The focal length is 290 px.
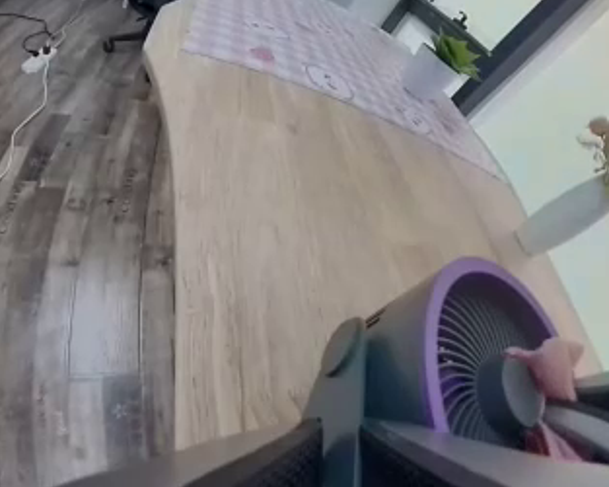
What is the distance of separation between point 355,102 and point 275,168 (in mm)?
238

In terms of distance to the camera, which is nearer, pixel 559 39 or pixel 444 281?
pixel 444 281

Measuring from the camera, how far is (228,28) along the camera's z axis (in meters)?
0.389

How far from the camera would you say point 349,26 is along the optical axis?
73.1 cm

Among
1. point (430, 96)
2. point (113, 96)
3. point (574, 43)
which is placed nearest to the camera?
point (430, 96)

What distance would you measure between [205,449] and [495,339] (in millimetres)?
157

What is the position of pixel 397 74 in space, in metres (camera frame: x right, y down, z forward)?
(0.213, -0.409, 0.642)

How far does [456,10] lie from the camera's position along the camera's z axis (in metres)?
1.270

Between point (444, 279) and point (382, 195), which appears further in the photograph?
point (382, 195)

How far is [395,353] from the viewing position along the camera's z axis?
0.113 m

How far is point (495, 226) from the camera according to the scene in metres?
0.422

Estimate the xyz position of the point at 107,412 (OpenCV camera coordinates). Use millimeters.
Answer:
(-515, 412, 617)

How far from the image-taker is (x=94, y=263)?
0.827 m

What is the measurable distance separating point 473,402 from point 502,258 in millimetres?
335

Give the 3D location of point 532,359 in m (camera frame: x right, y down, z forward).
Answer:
(0.118, 0.059, 0.119)

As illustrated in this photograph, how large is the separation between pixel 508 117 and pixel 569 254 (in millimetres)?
631

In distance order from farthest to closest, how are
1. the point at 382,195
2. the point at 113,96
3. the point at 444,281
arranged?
the point at 113,96, the point at 382,195, the point at 444,281

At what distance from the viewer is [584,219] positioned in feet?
1.163

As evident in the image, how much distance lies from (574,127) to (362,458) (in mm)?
1253

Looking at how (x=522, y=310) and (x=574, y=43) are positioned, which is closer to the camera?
(x=522, y=310)

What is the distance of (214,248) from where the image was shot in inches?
7.39

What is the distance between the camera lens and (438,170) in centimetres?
42.5

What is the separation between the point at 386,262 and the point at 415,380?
15.5cm
